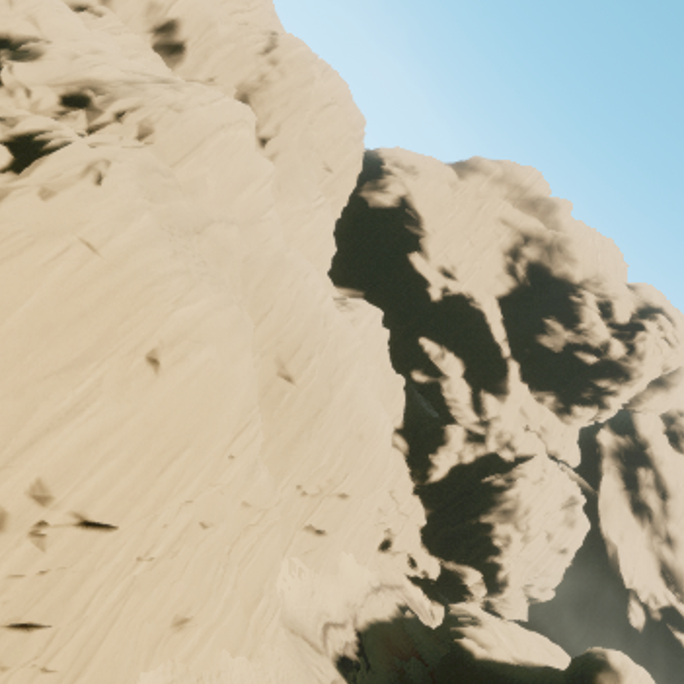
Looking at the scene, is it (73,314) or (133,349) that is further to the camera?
(133,349)

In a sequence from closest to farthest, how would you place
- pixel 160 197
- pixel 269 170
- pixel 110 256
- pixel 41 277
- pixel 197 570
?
pixel 41 277 < pixel 110 256 < pixel 160 197 < pixel 197 570 < pixel 269 170

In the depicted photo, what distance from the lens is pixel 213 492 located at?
64.4 ft

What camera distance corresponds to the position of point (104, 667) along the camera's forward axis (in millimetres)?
18414

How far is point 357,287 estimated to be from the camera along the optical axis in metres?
62.1

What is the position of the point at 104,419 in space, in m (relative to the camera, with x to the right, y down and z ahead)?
(-4.97, 1.61, 13.58)

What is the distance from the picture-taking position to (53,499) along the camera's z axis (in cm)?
1276

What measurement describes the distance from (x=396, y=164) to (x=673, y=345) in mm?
33862

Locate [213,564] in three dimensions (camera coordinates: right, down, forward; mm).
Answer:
(-4872, 8522, 24882)

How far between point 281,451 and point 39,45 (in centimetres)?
1877

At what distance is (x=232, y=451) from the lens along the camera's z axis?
58.8 ft

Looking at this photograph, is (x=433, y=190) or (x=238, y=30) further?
(x=433, y=190)

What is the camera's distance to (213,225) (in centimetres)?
2170

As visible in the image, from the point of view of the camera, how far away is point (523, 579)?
203ft

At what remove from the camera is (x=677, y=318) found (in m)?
62.4

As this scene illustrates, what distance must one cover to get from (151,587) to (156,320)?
976cm

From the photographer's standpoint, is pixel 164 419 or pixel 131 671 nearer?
pixel 164 419

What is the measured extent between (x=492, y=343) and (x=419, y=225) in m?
13.7

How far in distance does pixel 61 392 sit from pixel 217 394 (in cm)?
382

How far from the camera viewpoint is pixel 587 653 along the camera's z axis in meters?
34.1

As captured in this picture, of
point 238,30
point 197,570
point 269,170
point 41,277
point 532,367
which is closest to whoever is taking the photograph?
point 41,277

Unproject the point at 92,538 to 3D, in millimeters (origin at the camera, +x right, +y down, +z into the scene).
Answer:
(-5397, 4264, 14204)

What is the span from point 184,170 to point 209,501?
1089 centimetres
